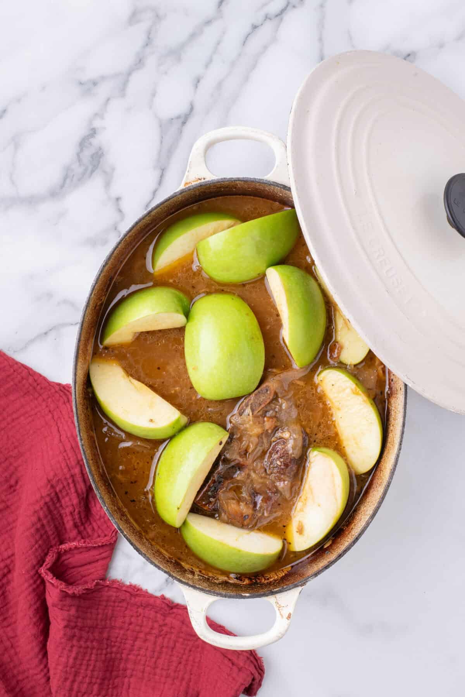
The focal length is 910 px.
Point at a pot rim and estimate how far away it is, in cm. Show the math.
Position in the image: (79, 428)
Opposite edges: (142, 215), (274, 592)
Size in pixels = √((274 - 142)² + (592 - 215)²) = 399 px
True size ≈ 27.9 cm
Depth = focal length × true size / size in pixels = 910 × 27.9 / 399 = 63.6 cm
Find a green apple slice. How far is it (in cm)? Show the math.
Position in the image: (353, 417)
Opposite edges: (334, 368), (371, 467)
Size in pixels = √((371 - 334)² + (467 - 368)²) = 106 px
True size ≈ 7.7 cm
Depth = focal length × true size / size in pixels = 910 × 7.7 / 106 = 66.1 cm
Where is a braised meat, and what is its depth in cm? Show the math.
Position in the image: (258, 458)
Opposite edges: (235, 525), (291, 370)
Size in pixels = √((291 - 235)² + (525 - 370)²) = 165 px
True size ≈ 12.0 cm
Depth = focal length × true size / size in pixels = 910 × 12.0 / 165 = 66.2 cm
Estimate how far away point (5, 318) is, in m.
0.718
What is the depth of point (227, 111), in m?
0.718
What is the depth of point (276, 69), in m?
0.720
